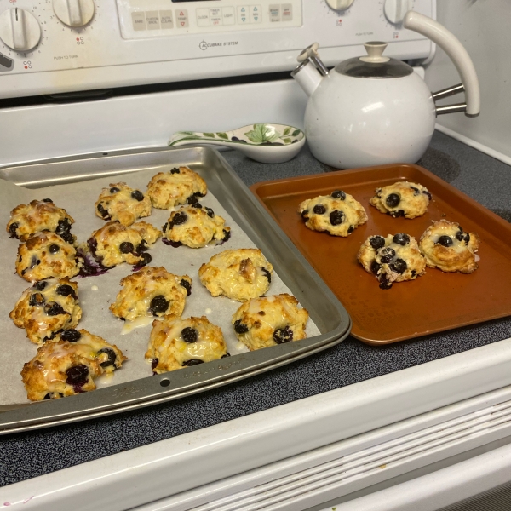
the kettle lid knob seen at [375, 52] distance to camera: 94 centimetres
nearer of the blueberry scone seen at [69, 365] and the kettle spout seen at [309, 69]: The blueberry scone
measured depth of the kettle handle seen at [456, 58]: 93 centimetres
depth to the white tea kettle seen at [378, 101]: 92 centimetres
